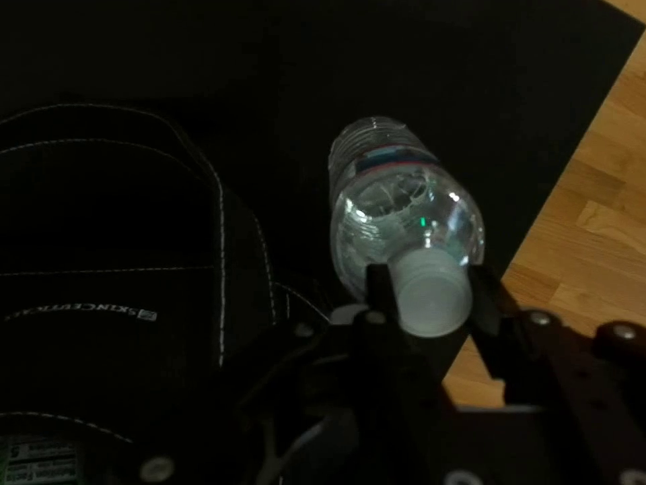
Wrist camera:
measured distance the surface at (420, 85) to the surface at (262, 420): 33.9cm.
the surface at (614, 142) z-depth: 88.1cm.
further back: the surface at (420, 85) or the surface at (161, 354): The surface at (420, 85).
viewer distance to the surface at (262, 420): 9.7cm.
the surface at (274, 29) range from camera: 36.3cm.
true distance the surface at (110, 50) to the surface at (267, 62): 11.1cm.
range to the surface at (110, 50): 35.9cm.
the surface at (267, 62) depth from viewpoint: 37.1cm.
